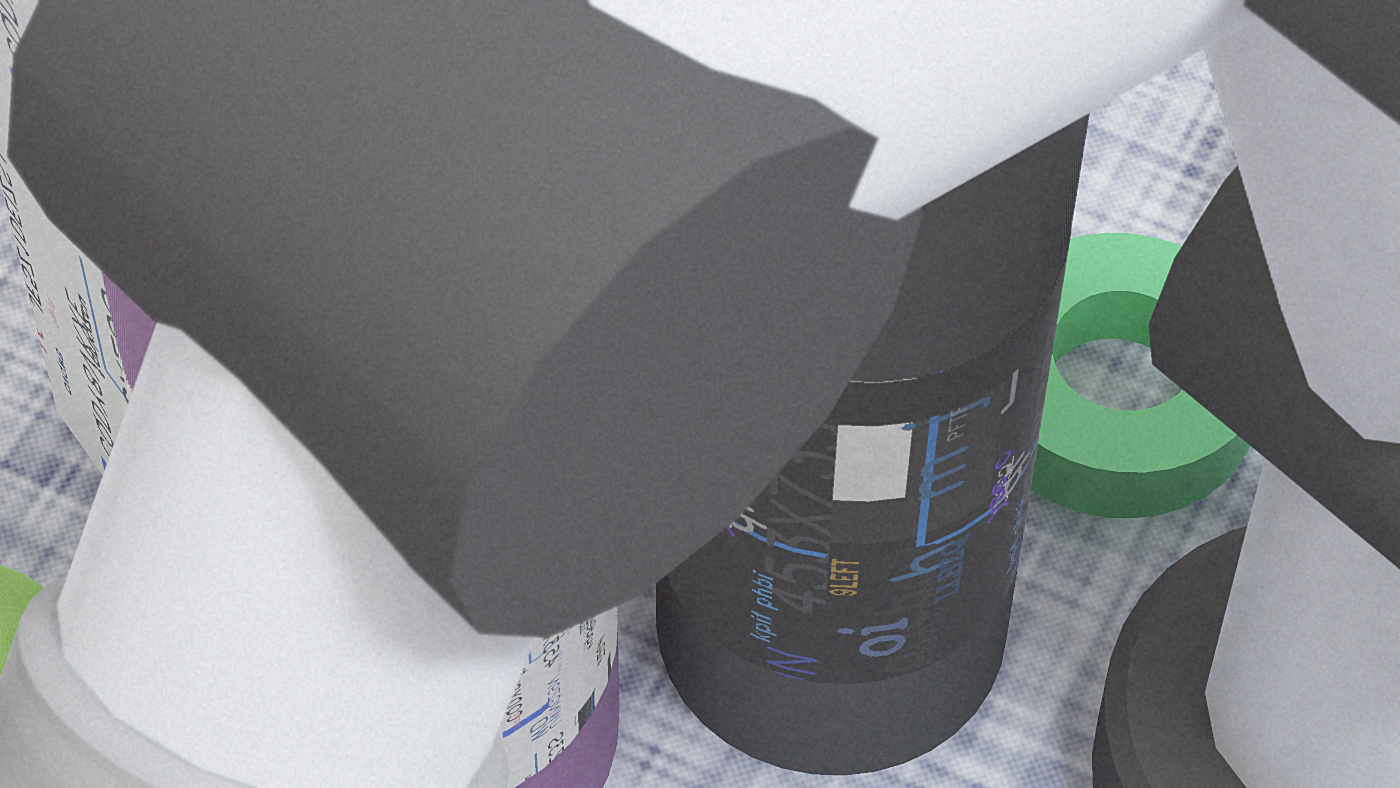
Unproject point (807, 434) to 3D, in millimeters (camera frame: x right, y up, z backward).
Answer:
(13, -5, -455)

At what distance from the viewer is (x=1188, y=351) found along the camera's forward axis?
2.088 ft

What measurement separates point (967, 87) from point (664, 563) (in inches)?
2.90

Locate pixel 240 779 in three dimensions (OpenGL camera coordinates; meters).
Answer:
(-0.054, -0.046, -0.437)

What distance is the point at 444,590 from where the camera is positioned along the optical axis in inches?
16.46

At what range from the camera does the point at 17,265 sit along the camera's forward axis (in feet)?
2.788

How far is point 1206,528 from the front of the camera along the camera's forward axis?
0.814 m

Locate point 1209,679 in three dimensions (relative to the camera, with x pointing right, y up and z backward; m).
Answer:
(0.103, -0.058, -0.745)

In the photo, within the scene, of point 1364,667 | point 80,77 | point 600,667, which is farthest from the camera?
point 600,667

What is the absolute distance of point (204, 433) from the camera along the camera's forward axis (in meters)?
0.428

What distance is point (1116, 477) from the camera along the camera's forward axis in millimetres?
801

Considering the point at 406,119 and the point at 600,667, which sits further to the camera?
the point at 600,667

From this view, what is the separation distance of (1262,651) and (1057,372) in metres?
0.126

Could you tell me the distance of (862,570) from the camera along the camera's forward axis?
2.323ft

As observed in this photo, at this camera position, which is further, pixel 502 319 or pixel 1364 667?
pixel 1364 667

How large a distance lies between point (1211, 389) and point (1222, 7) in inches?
8.95

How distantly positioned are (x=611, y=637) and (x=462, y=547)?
33.5cm

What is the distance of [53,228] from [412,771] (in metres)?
0.314

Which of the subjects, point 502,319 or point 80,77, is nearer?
point 502,319

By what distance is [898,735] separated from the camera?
2.523 ft

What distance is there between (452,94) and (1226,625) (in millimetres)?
357

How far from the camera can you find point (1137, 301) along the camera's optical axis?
828 millimetres

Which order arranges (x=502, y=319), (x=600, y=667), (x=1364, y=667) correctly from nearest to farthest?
(x=502, y=319), (x=1364, y=667), (x=600, y=667)
